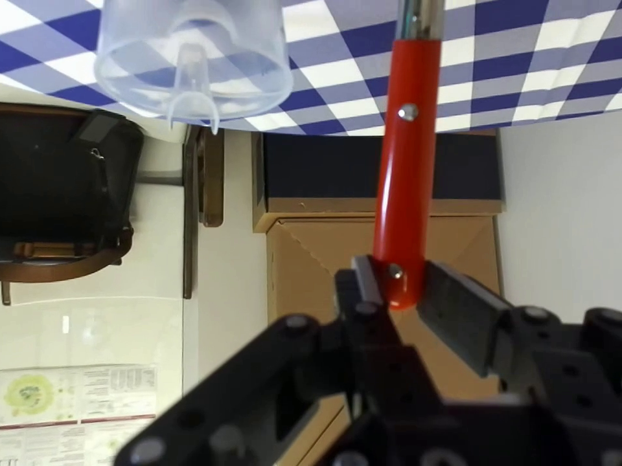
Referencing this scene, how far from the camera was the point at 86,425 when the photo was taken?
4.489ft

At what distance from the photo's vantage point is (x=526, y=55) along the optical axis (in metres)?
0.380

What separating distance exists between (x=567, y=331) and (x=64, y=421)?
5.068 feet

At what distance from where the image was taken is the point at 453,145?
1124 mm

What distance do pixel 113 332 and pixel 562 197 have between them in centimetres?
120.5

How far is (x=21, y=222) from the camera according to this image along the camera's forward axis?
97.0 cm

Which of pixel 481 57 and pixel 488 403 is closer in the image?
pixel 488 403

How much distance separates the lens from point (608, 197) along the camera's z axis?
85.0cm

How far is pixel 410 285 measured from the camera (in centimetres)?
15.7

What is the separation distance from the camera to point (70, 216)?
42.16 inches

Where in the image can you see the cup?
(192,71)

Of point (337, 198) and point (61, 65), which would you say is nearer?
point (61, 65)

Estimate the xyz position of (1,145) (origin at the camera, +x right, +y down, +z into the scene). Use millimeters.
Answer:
(-577, -163, 889)

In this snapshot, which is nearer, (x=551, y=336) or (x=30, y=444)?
(x=551, y=336)

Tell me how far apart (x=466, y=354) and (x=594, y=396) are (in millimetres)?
43

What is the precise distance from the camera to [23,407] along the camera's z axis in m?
1.334

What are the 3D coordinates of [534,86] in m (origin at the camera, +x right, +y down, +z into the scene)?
(0.207, -0.136, 0.439)

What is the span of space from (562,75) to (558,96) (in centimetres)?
5.3
